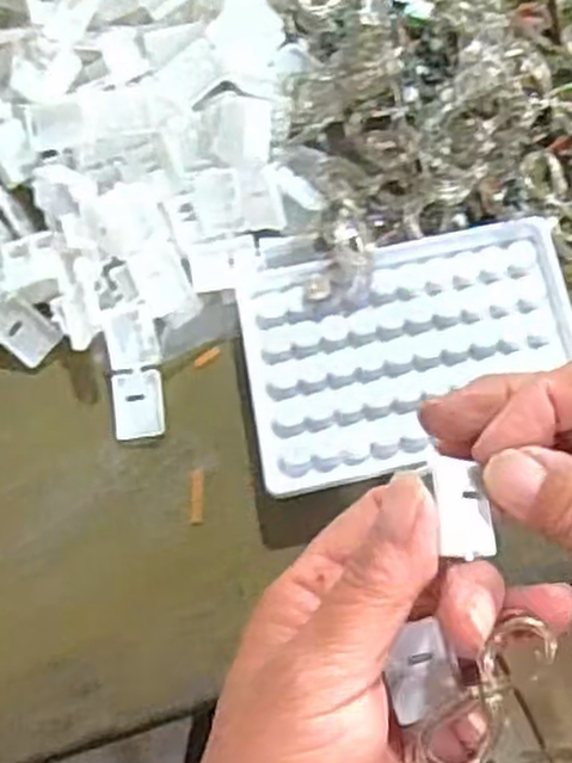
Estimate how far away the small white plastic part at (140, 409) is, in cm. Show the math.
Edges: (137, 370), (137, 441)
Physical size ≈ 2.9 cm
Size in pixels = 441 - 370 = 71 px
Focal length ≈ 900 px
Depth = focal length * physical size / size in pixels = 900 * 2.9 / 71 = 36.8 cm
